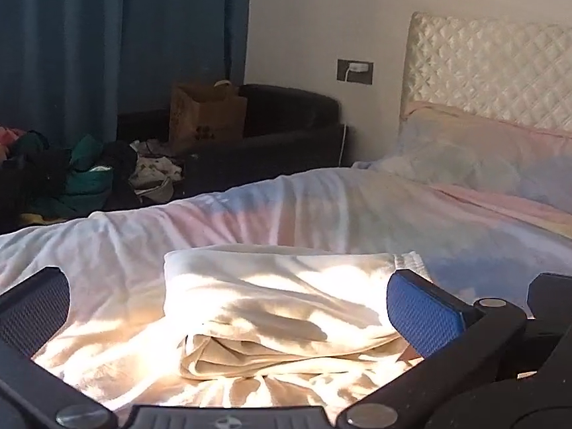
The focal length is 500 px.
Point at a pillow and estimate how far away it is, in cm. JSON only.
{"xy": [510, 169], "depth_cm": 108.9}
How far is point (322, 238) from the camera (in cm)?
91.5
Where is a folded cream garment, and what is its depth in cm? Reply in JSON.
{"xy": [279, 308], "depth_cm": 56.6}
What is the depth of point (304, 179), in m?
1.219
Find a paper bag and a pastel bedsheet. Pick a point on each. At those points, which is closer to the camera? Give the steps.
Paper bag: pixel (209, 117), depth ≈ 193.3 cm
Pastel bedsheet: pixel (106, 257), depth ≈ 80.8 cm
Compare the depths: 80.8 < 193.3
Answer: pastel bedsheet
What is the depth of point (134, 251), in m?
0.832
